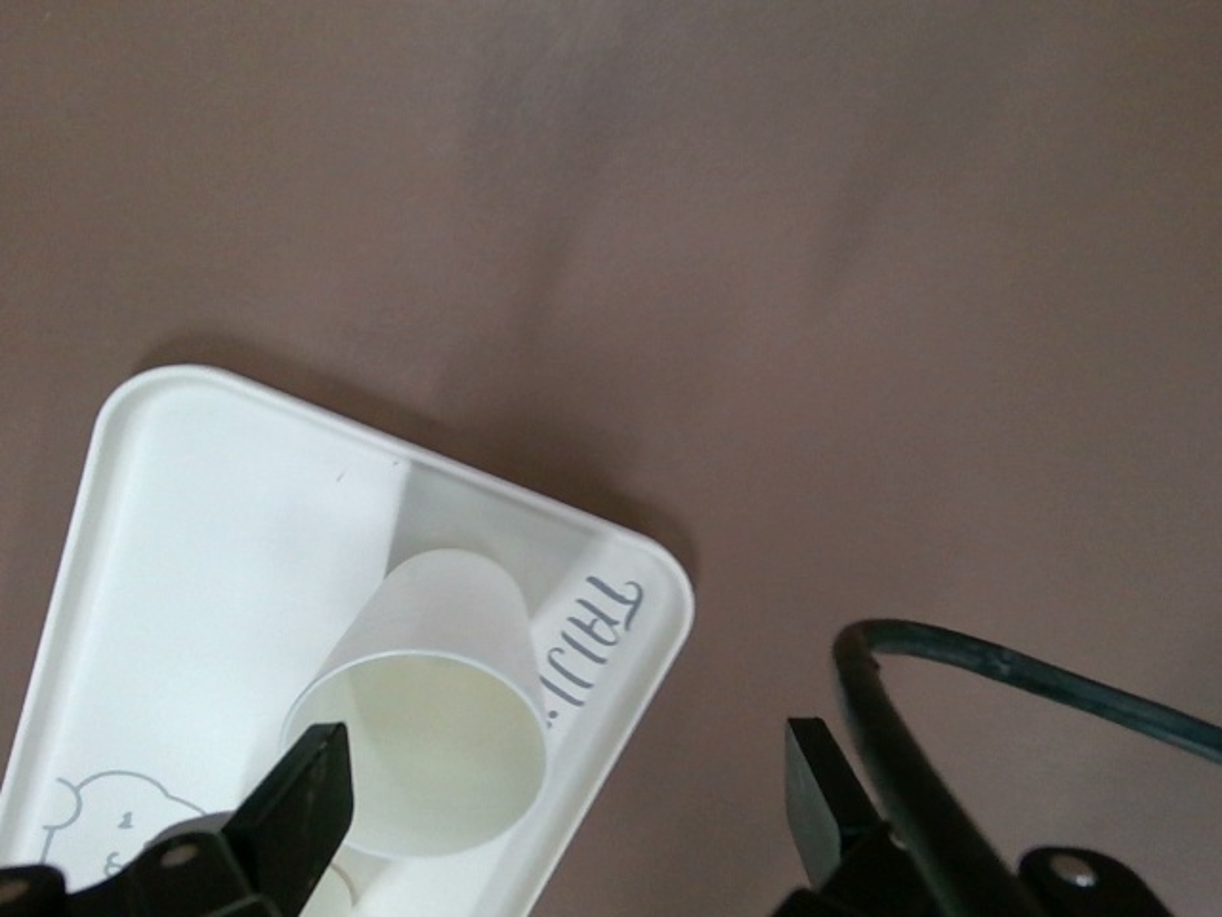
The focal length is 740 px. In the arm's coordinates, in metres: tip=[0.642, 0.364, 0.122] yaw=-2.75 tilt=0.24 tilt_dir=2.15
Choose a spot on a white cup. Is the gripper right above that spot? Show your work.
White cup: at (443, 791)
Spot straight below the gripper: (567, 515)
Gap right in the image ≈ -0.036 m
Gap up in the image ≈ -0.049 m
Image right, in the arm's axes = (cos(yaw), sin(yaw)) = (cos(-2.75), sin(-2.75)) = (-0.924, -0.382)
Image up, in the arm's axes = (-sin(yaw), cos(yaw)) = (0.382, -0.924)
Move = gap right · image right + gap up · image up = -0.036 · (-0.924, -0.382) + (-0.049) · (0.382, -0.924) = (0.015, 0.059) m
Goal = tip + move = (0.642, 0.364) + (0.015, 0.059) = (0.657, 0.423) m
Length of the move = √(0.015² + 0.059²) = 0.061 m
Lined up (within 0.02 m)? 0.061 ≥ 0.02, so no
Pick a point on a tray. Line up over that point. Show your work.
Tray: at (243, 514)
Spot straight below the gripper: (567, 515)
Gap right in the image ≈ -0.116 m
Gap up in the image ≈ 0.004 m
Image right, in the arm's axes = (cos(yaw), sin(yaw)) = (cos(-2.75), sin(-2.75)) = (-0.924, -0.382)
Image up, in the arm's axes = (-sin(yaw), cos(yaw)) = (0.382, -0.924)
Move = gap right · image right + gap up · image up = -0.116 · (-0.924, -0.382) + 0.004 · (0.382, -0.924) = (0.109, 0.041) m
Goal = tip + move = (0.642, 0.364) + (0.109, 0.041) = (0.751, 0.405) m
Length of the move = √(0.109² + 0.041²) = 0.116 m
Already lined up (within 0.02 m)? 0.116 ≥ 0.02, so no
